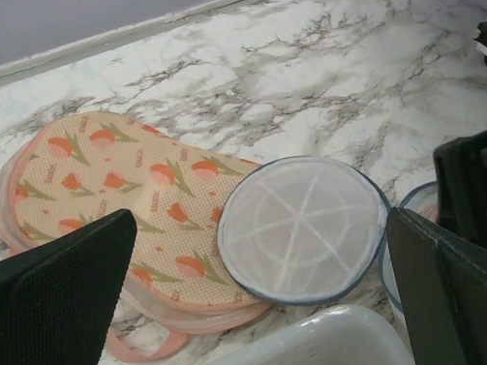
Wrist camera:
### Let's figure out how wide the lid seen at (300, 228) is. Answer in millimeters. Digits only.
155

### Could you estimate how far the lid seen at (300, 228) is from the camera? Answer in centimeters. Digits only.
38.9

